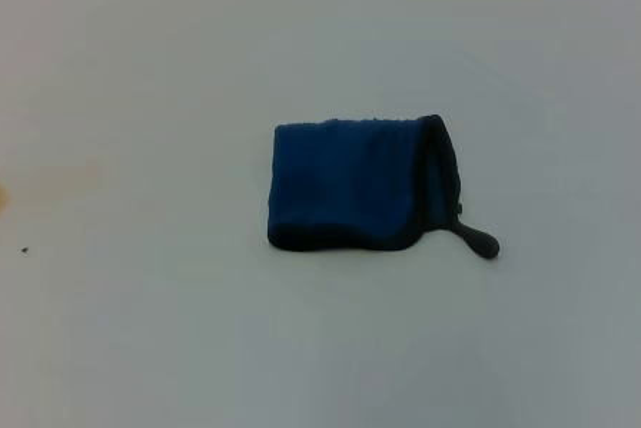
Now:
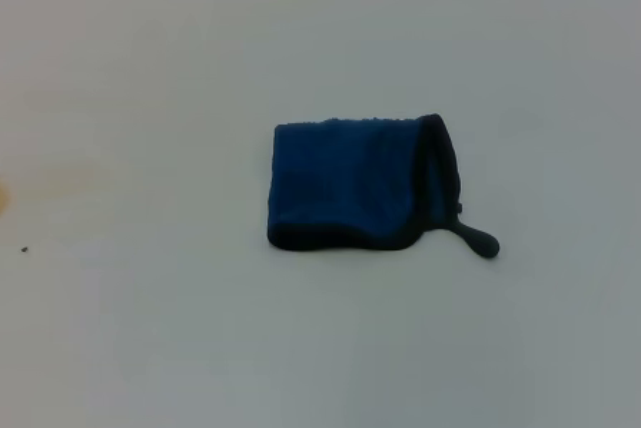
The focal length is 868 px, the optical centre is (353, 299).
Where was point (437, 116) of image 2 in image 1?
[437, 117]
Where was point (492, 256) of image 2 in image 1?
[493, 257]
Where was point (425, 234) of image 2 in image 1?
[426, 234]
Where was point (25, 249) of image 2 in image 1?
[24, 250]
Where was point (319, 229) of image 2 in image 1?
[319, 230]
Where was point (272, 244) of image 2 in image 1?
[272, 244]
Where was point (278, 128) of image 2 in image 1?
[278, 128]
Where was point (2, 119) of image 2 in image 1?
[0, 119]
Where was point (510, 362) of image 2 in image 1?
[510, 364]
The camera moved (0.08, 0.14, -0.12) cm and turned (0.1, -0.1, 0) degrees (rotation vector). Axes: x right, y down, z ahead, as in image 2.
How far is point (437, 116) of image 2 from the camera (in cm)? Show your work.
Match in image 1: (437, 117)
Lens distortion: small
With the camera's turn undone = (437, 117) rotated by (-0.1, 0.1, 0) degrees = (438, 119)
Parallax in y = 119 - 116 = 3 px, too small to triangulate
Depth by eye ≈ 60.1 cm
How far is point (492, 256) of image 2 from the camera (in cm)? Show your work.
Match in image 1: (493, 257)
Lens distortion: small
With the camera's turn undone = (493, 257) rotated by (-0.1, 0.1, 0) degrees = (495, 259)
Parallax in x = 495 - 492 = 3 px, too small to triangulate
Depth by eye ≈ 55.8 cm
